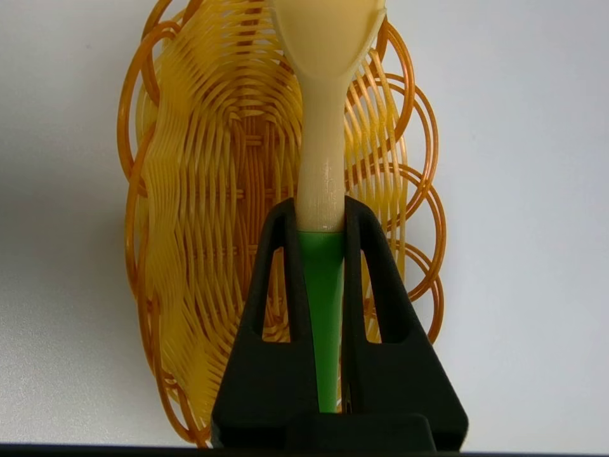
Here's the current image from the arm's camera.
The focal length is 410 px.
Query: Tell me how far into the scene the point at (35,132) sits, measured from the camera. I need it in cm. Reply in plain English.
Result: The photo places the point at (35,132) at a depth of 14.2 centimeters.
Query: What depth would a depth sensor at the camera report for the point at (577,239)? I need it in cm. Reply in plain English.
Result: The depth of the point at (577,239) is 33.7 centimeters.
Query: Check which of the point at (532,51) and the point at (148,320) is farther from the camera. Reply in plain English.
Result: Depth comparison of the point at (532,51) and the point at (148,320): the farther is the point at (532,51).
